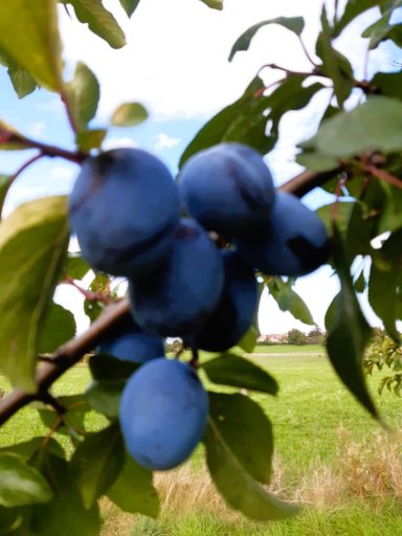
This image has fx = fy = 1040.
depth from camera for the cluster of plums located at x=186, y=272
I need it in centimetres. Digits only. 34.1
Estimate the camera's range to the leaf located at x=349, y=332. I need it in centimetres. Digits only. 36.0
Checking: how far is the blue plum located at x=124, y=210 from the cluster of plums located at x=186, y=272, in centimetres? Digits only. 3.2
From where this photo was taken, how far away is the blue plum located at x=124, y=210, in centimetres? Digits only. 32.4
